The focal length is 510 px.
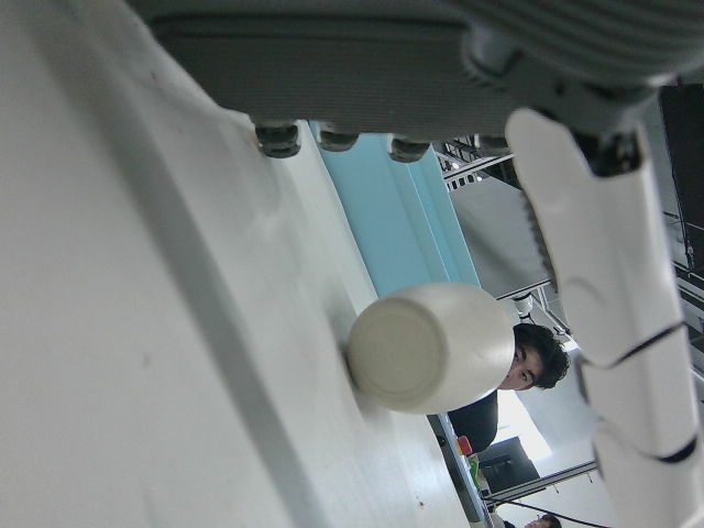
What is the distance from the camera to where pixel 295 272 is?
21.8cm

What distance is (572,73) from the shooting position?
6.2 centimetres

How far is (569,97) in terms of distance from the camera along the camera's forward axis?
6.8cm

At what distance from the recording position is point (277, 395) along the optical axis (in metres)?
0.139

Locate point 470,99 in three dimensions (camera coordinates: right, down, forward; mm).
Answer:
(20, -27, 86)

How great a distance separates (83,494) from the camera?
61mm

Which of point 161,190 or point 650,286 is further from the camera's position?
point 161,190

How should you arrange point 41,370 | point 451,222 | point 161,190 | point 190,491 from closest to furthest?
1. point 41,370
2. point 190,491
3. point 161,190
4. point 451,222

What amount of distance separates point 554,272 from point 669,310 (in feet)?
0.059

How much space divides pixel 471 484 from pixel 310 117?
826 millimetres

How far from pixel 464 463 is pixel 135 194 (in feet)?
2.682

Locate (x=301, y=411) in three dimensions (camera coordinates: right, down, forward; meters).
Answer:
(-0.016, 0.046, 0.156)

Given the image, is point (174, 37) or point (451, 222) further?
point (451, 222)

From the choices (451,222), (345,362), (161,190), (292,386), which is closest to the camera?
(161,190)

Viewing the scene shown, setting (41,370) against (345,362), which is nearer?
(41,370)

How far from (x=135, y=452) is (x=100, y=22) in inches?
3.80

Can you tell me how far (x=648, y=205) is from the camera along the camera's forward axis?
0.074m

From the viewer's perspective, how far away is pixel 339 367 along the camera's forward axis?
0.235 metres

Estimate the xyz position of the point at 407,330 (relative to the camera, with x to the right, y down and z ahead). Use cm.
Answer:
(2.5, 3.2, 23.4)

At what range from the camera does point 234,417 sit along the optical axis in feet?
0.357

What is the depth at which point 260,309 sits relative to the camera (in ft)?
0.503

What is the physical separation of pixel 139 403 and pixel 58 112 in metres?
0.050

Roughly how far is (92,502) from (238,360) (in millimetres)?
61
